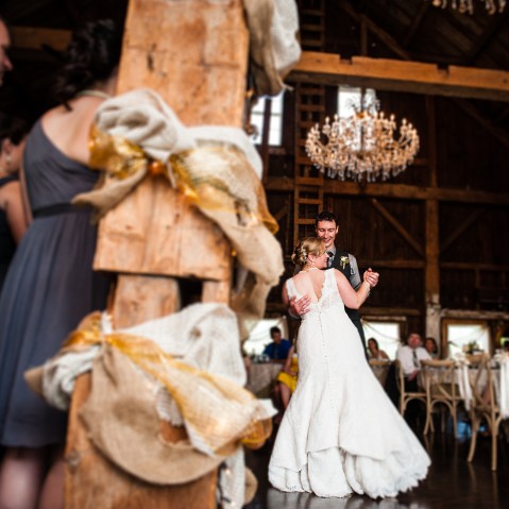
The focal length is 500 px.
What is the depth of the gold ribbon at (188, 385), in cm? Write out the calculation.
Edges: (82, 321), (262, 445)
Actual span: about 40.6 cm
Apparent span = sqrt((262 - 82)^2 + (445 - 321)^2) = 219 px
Depth = focal length * actual span / apparent span = 500 * 40.6 / 219 = 92.7 cm
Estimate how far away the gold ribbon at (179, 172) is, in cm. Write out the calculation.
Edges: (73, 202), (278, 223)
Actual span: about 41.2 cm
Apparent span = sqrt((278 - 73)^2 + (223 - 202)^2) = 206 px
Depth = focal length * actual span / apparent span = 500 * 41.2 / 206 = 100.0 cm
